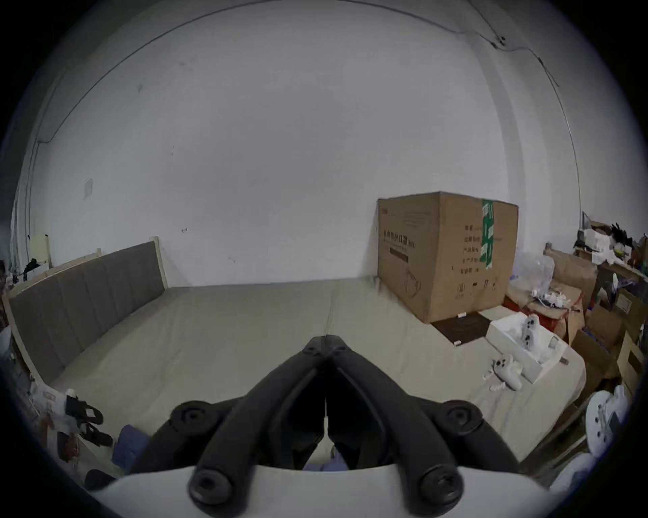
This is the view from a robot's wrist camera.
**Question:** Which has the larger distance to the camera, the point at x=423, y=310 or the point at x=422, y=144?
**Answer:** The point at x=422, y=144

**Question:** Report the depth value at the point at x=329, y=167. In centimetres, please. Roughly is fine.
**Answer:** Approx. 106 cm

**Question:** Distance of the point at x=359, y=232 from the lens in centimetres? Roughly is fine.
**Answer:** Approx. 117 cm

**Question:** Give the depth of the point at x=193, y=139 relative to the camera. In centimetres, please. Roughly is fine.
**Answer:** Approx. 91 cm

**Question:** In this picture, how far from the camera is the point at x=484, y=184 in centimetres? Roughly is fine.
**Answer:** Approx. 116 cm

